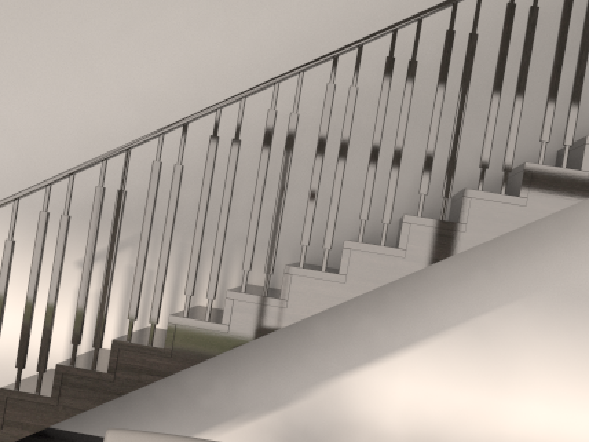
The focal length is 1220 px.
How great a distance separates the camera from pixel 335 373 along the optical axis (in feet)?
23.6

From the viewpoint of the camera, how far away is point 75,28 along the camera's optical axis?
7339 mm

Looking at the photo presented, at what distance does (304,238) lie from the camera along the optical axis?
623cm

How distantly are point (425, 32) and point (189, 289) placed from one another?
216 centimetres

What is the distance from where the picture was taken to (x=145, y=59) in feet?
24.0

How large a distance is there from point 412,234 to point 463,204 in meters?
0.29

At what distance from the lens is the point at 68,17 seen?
7.34 m

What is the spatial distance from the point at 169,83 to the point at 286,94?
2.31 ft

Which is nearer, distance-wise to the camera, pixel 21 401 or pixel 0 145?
pixel 21 401

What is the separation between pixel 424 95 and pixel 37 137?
2.33 metres

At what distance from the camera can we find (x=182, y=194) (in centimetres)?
728

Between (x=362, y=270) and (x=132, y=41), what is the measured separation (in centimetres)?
217

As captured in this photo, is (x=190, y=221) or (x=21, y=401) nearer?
(x=21, y=401)

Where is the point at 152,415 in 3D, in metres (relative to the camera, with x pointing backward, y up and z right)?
(-7.26, -1.17, -0.86)

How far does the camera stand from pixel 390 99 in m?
7.21

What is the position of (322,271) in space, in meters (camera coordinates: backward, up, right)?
(-6.22, -0.26, 0.14)

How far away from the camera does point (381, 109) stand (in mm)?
6221

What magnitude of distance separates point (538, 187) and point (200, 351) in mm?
1902

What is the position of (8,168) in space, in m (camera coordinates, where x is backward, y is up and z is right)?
(-7.35, 0.32, -1.73)

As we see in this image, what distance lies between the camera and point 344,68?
7.23m
